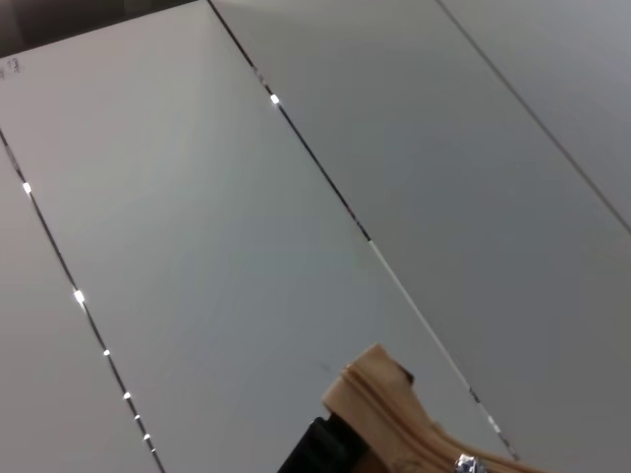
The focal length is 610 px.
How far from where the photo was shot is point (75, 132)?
91.9cm

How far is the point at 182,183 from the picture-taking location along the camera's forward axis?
907mm

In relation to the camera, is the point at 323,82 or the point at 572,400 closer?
the point at 572,400

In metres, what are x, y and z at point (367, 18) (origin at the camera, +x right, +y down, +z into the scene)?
(0.086, -0.357, 1.013)

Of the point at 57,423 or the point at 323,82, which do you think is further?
the point at 323,82

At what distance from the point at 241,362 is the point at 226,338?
3.9 centimetres

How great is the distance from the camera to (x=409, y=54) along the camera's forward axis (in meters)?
1.001

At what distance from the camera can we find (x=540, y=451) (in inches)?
30.85

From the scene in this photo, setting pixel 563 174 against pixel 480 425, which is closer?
pixel 480 425

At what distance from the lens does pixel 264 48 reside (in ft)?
3.313

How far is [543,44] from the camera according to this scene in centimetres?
89.7

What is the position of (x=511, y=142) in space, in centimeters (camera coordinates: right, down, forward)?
(30.5, -14.6, 95.8)

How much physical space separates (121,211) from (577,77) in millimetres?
668

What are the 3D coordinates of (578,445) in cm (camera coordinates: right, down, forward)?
(33.5, 26.6, 78.7)

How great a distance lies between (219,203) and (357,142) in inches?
8.92

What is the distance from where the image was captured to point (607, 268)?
0.883m

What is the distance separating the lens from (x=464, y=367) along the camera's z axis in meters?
0.833

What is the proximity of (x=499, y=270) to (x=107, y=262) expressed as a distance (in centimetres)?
54.0

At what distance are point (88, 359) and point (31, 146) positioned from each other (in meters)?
0.328

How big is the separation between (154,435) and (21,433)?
0.500 feet

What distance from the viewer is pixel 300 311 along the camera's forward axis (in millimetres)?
847
